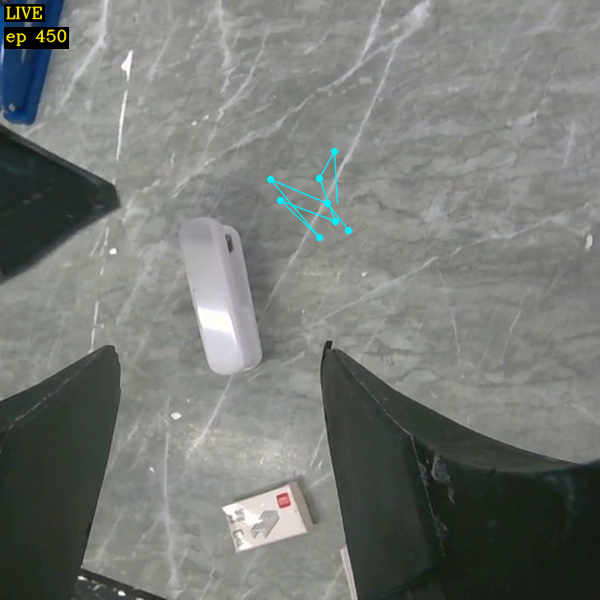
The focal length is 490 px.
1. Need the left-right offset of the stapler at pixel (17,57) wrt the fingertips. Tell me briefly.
Close to 18.8 cm to the left.
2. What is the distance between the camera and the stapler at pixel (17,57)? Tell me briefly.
42.3 cm, roughly.
